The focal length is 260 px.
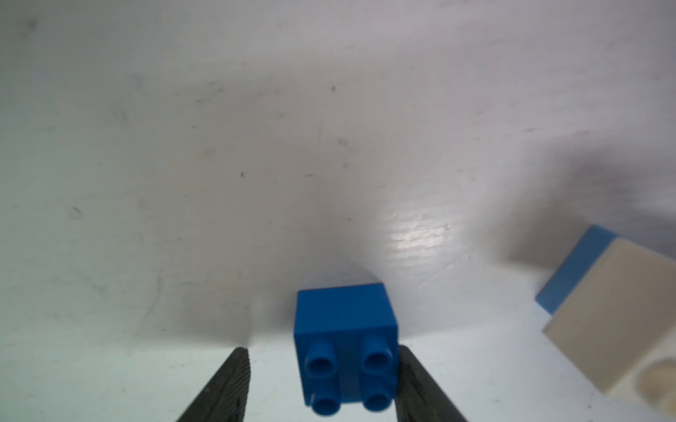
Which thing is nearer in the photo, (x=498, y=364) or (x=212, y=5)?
(x=212, y=5)

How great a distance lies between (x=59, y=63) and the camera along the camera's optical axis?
0.06 meters

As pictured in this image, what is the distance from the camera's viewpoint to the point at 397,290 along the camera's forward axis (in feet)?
0.32

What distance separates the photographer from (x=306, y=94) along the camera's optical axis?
0.226ft

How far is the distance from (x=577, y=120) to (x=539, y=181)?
1.7 centimetres

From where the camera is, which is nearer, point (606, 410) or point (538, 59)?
point (538, 59)

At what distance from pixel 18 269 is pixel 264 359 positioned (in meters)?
0.09

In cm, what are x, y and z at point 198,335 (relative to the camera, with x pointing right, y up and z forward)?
(-5.5, -4.6, 9.8)

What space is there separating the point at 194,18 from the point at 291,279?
0.248ft

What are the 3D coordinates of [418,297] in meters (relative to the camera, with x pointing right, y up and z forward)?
(0.030, -0.030, 0.098)

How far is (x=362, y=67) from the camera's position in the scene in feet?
0.22

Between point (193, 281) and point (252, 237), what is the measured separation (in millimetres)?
28

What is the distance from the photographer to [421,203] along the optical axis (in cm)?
8.3

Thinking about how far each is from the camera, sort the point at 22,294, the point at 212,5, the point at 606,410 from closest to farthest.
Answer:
the point at 212,5 → the point at 22,294 → the point at 606,410

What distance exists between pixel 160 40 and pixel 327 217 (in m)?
0.06

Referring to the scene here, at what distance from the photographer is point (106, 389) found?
0.344 ft

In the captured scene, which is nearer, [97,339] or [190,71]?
[190,71]

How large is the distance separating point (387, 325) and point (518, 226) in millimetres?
52

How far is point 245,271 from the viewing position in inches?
3.51

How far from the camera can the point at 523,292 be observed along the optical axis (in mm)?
98

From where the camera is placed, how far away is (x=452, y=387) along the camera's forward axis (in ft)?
0.38

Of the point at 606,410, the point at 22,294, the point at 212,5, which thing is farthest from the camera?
the point at 606,410

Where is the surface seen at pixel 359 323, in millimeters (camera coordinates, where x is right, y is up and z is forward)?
(6, -33, 80)
